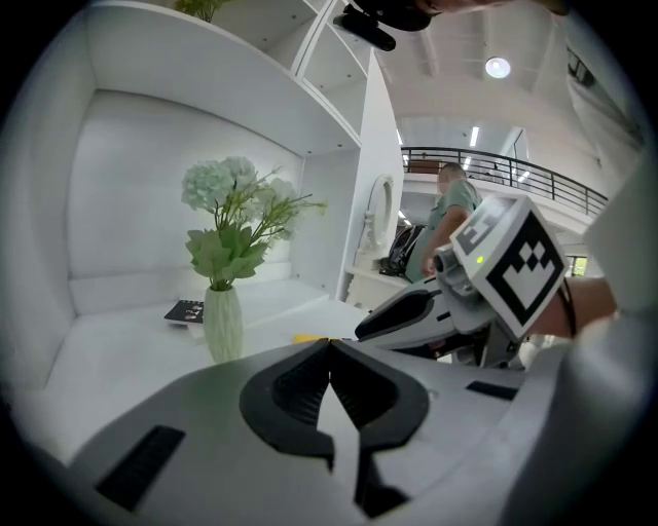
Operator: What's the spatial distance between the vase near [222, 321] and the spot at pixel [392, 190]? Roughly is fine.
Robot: 164 cm
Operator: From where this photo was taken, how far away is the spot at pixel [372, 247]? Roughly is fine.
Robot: 124 cm
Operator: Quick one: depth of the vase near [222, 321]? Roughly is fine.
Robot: 17 cm
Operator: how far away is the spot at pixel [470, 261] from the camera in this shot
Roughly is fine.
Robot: 8 cm
